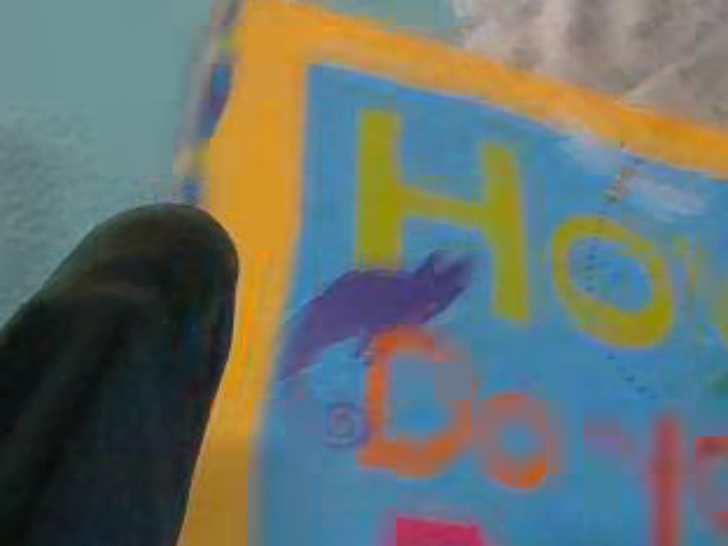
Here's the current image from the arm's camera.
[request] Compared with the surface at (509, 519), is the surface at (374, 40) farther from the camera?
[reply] yes
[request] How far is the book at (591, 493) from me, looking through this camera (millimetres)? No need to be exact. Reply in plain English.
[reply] Depth: 155 mm.
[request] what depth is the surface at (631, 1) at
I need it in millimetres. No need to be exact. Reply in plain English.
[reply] 243 mm, roughly.
